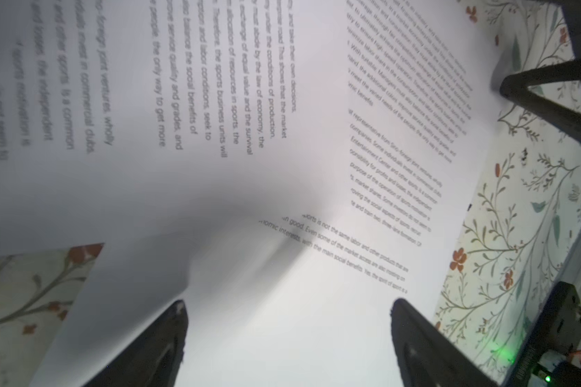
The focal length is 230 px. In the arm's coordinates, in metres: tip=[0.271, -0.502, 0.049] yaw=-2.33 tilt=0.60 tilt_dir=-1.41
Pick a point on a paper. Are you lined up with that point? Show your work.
Paper: pixel (296, 281)
Where the gripper would land, going straight down: (263, 282)
Gap right in the picture ≈ 0.019 m
Gap up in the picture ≈ -0.003 m
Picture right, in the arm's axes = (cos(yaw), sin(yaw)) = (cos(-2.33), sin(-2.33)) = (-0.688, -0.725)
Picture up, in the arm's axes = (-sin(yaw), cos(yaw)) = (0.725, -0.688)
Move = gap right * picture right + gap up * picture up = 0.019 * (-0.688, -0.725) + (-0.003) * (0.725, -0.688) = (-0.015, -0.012) m
Target = tip + move = (0.271, -0.502) + (-0.015, -0.012) = (0.256, -0.514) m
Length of the move = sqrt((-0.015)^2 + (-0.012)^2) = 0.019 m
Lined up (within 0.02 m)? 0.019 < 0.02, so yes
